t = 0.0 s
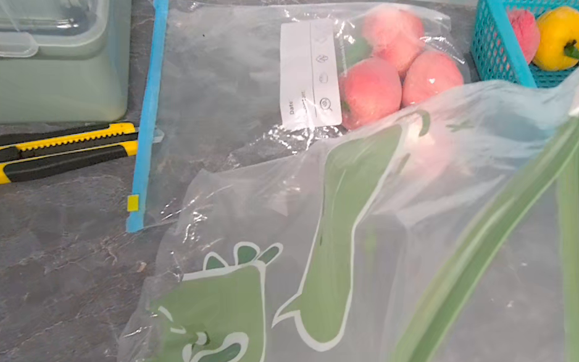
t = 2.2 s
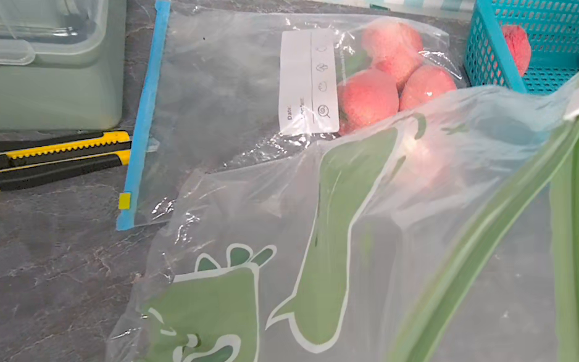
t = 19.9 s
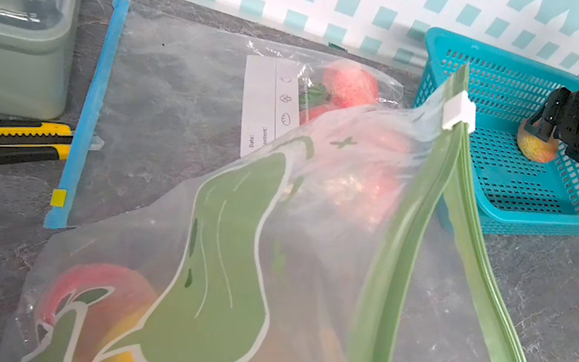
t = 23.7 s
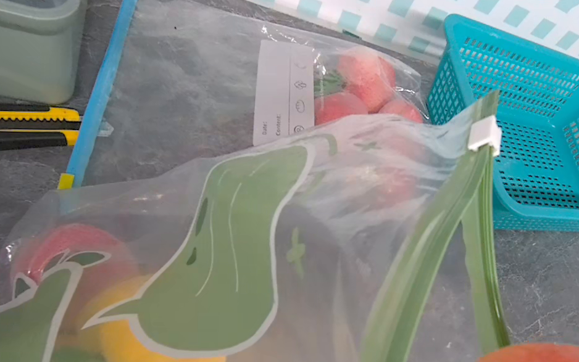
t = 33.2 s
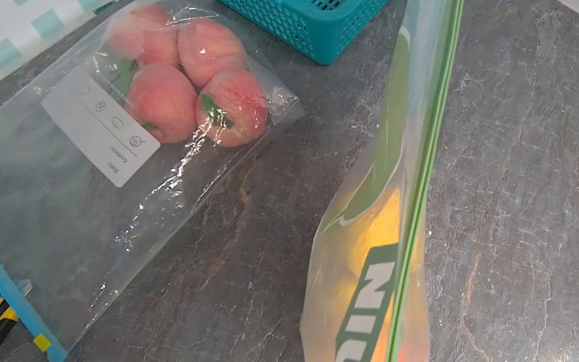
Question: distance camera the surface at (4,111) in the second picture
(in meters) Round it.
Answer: Approx. 0.39 m

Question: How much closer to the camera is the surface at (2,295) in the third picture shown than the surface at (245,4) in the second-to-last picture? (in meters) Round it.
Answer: 0.21 m

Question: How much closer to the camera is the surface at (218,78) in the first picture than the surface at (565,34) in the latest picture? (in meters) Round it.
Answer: 0.07 m

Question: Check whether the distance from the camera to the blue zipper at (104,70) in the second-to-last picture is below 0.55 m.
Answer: Yes

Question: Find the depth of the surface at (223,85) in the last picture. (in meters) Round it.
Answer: Approx. 0.45 m

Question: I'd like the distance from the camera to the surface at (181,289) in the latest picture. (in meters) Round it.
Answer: Approx. 0.43 m

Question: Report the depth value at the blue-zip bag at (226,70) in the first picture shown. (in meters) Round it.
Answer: Approx. 0.48 m

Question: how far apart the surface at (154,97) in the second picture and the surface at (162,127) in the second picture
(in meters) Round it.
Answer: Approx. 0.03 m

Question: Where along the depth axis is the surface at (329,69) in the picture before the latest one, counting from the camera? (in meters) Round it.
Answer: Approx. 0.46 m

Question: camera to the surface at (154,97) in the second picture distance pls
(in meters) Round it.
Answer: Approx. 0.46 m

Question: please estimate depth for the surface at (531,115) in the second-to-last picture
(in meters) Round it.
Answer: Approx. 0.64 m

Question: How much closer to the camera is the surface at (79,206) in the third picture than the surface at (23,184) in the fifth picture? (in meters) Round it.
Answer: 0.11 m

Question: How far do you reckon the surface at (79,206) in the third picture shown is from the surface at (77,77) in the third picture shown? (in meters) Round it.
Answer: Approx. 0.13 m

